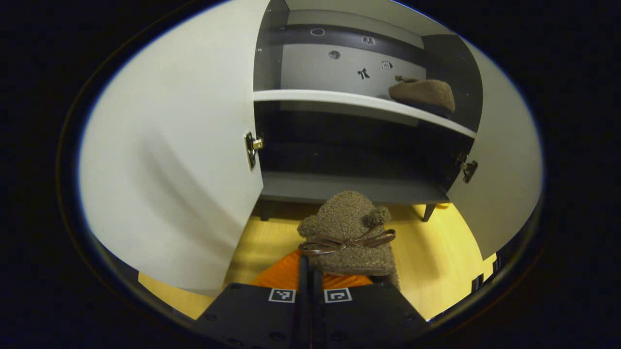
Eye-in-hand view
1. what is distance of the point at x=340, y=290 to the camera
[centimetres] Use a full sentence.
The point at x=340, y=290 lies at roughly 6.3 cm from the camera.
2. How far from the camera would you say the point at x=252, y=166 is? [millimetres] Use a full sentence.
The distance from the camera to the point at x=252, y=166 is 242 mm.
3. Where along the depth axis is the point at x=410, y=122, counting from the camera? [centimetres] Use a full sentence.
In camera coordinates, the point at x=410, y=122 has a depth of 45.3 cm.
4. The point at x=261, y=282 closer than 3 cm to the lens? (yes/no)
No
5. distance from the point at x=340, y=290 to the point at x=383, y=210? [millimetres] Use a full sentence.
The vector from the point at x=340, y=290 to the point at x=383, y=210 has a length of 87 mm.
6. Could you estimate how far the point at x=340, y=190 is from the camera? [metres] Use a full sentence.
The camera is separated from the point at x=340, y=190 by 0.315 m.
